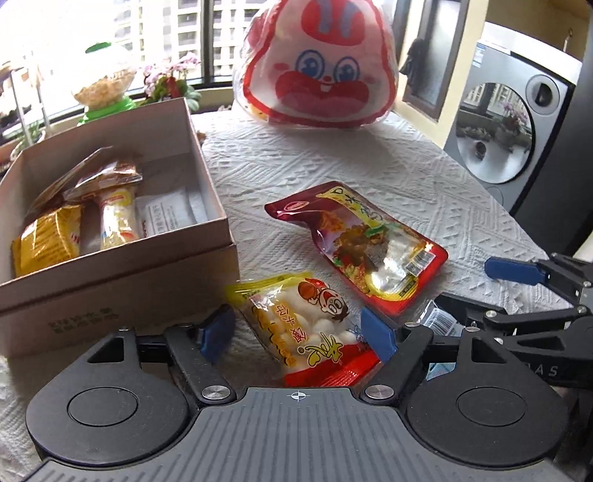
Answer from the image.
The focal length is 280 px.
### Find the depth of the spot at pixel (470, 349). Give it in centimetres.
Its depth is about 7.3 centimetres.

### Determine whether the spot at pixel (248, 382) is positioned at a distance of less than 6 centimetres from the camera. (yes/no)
no

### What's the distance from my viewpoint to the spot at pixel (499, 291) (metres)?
Close to 0.189 metres.

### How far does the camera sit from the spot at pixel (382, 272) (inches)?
7.0 inches from the camera.

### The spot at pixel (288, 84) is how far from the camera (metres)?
Estimated at 0.289 metres.

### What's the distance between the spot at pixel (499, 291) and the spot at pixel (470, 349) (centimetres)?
That's roughly 16.5 centimetres.

